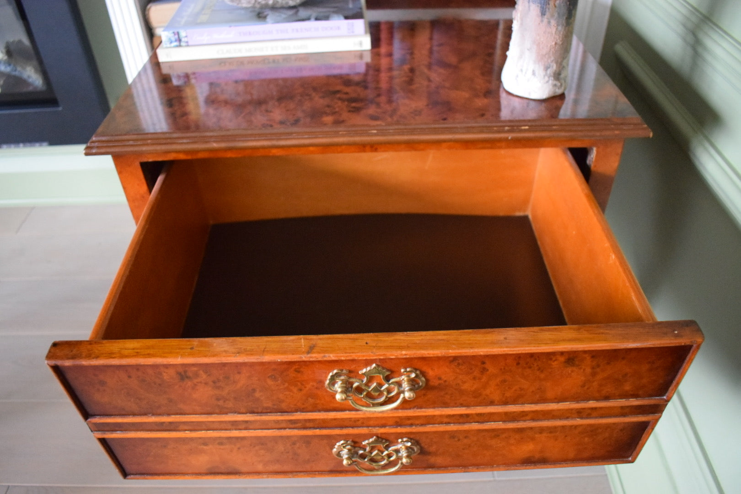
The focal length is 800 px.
Q1. Which spans more at its longest, the drawer front panel at pixel column 437, row 386 or the white book at pixel column 264, row 47?
A1. The drawer front panel is larger.

Q2. closest to cam between the white book at pixel column 264, row 47 and the drawer front panel at pixel column 437, row 386?
A2. The drawer front panel, it seems.

